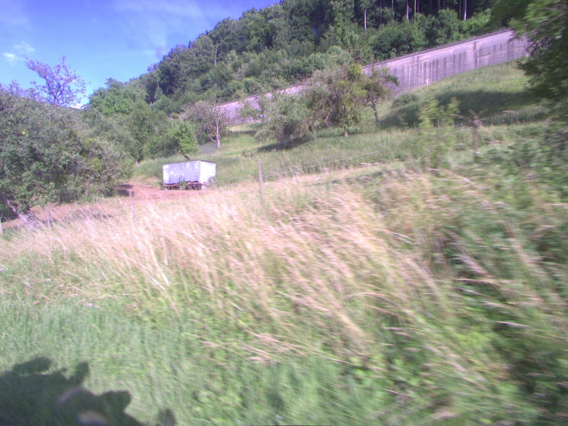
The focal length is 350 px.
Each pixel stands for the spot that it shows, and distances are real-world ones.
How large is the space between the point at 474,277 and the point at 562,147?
2.93 metres

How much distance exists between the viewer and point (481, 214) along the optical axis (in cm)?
364

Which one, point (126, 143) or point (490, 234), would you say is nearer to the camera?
point (490, 234)

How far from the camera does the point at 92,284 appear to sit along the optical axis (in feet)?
19.7

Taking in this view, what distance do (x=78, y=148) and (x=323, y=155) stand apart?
1761 cm

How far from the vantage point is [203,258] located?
16.0 feet

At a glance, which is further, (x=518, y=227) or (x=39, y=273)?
(x=39, y=273)

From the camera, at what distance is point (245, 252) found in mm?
4437

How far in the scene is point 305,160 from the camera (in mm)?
29573

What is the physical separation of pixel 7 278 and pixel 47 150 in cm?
714

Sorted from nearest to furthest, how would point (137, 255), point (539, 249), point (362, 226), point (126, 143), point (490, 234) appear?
point (539, 249) < point (490, 234) < point (362, 226) < point (137, 255) < point (126, 143)

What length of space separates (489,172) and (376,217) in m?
1.93

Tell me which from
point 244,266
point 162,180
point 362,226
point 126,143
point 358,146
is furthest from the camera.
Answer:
point 162,180

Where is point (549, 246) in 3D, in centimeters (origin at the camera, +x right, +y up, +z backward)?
(250, -31, -322)

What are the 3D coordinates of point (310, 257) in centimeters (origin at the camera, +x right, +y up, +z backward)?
(31, -50, -408)

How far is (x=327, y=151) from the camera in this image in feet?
99.1

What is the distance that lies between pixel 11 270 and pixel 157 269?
3900 millimetres

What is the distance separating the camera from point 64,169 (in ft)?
50.1

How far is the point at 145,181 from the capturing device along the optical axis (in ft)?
130

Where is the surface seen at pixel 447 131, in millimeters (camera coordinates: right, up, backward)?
(2605, 1247, -5496)

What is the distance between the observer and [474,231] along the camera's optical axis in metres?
3.44

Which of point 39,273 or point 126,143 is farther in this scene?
point 126,143

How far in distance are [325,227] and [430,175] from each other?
2.12m
